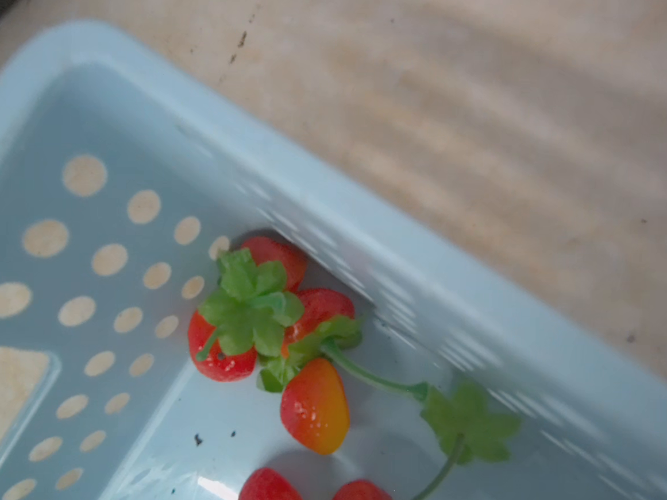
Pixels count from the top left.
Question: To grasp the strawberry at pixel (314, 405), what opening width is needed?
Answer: 2.1 cm.

